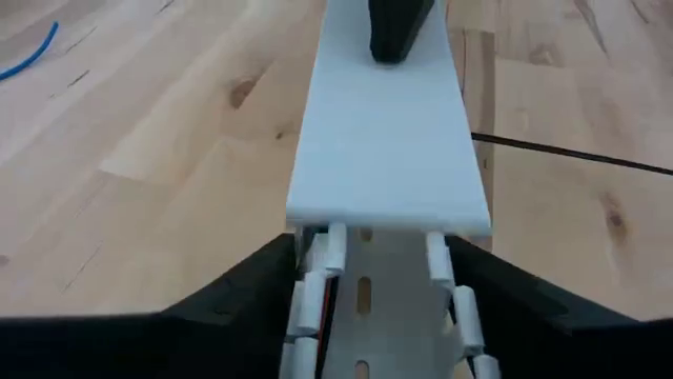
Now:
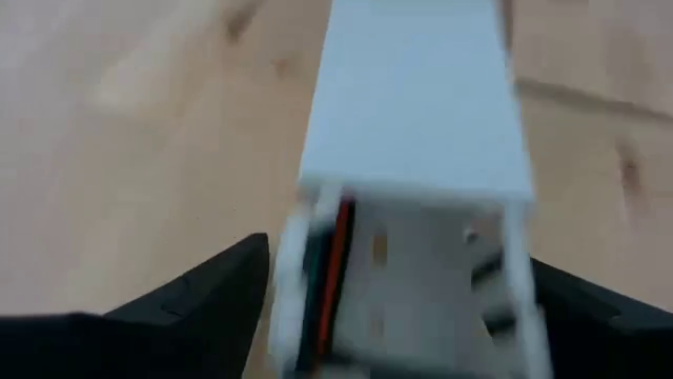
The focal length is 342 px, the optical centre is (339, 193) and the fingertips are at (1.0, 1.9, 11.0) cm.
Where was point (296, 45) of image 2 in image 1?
[293, 109]
